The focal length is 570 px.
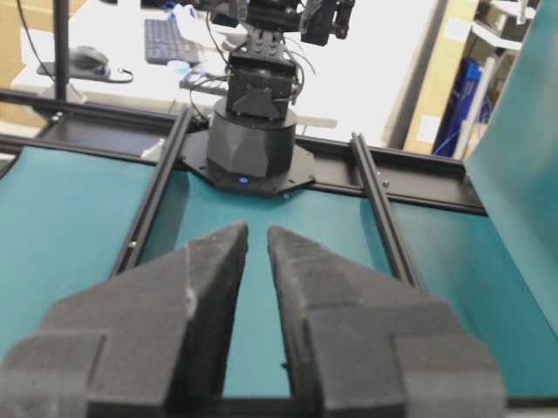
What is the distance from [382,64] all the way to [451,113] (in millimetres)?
430

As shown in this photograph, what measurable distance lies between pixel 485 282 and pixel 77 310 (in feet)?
2.291

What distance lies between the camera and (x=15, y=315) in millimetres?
527

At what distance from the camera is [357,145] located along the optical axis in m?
0.950

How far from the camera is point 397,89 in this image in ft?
7.244

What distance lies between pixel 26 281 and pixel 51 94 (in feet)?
1.692

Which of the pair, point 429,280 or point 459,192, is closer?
point 429,280

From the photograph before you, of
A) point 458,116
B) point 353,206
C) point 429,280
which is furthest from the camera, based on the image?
point 458,116

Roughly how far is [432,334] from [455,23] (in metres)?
2.211

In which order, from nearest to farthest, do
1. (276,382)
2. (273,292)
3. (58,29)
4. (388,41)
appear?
1. (276,382)
2. (273,292)
3. (58,29)
4. (388,41)

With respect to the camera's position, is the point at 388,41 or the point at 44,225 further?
the point at 388,41

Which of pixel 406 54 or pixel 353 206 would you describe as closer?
pixel 353 206

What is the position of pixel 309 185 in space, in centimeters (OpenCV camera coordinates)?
(5.1, -4.7, 84.2)

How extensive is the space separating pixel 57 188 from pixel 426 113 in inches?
69.90

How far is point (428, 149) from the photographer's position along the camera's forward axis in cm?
228.0

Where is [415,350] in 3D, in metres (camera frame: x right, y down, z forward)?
(0.018, 0.017, 0.073)

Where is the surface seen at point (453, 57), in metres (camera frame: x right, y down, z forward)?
(0.668, -0.597, 2.126)

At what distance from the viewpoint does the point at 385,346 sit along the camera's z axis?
2.91 inches

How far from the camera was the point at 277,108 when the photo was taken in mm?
741

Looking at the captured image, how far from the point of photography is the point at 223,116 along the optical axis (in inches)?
29.82

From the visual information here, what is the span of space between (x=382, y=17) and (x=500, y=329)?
1690mm

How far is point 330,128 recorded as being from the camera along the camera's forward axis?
1232 mm

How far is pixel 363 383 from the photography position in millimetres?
68
